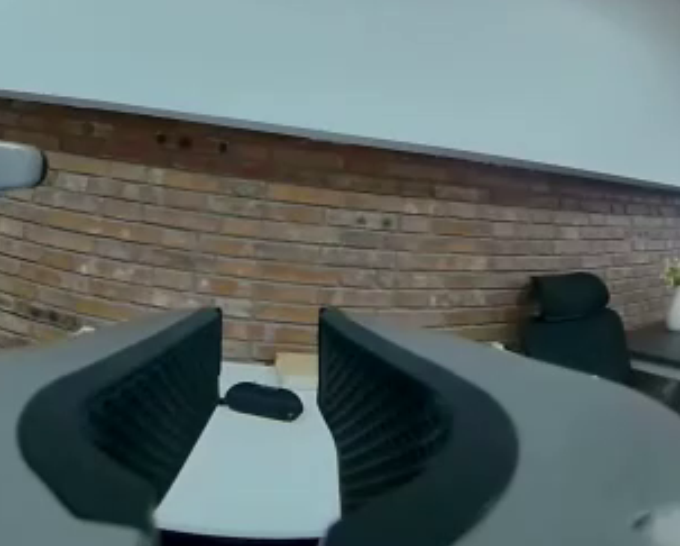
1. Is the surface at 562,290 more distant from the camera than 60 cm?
Yes
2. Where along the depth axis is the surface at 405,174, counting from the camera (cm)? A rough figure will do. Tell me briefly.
Approximately 108 cm.
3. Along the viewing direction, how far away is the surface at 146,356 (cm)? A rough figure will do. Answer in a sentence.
That's 8 cm.
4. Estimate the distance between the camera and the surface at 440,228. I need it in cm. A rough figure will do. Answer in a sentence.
I'd say 113 cm.
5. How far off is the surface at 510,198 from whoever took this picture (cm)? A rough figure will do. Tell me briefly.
121 cm, roughly.
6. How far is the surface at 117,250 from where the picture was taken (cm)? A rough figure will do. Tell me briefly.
Depth: 87 cm.
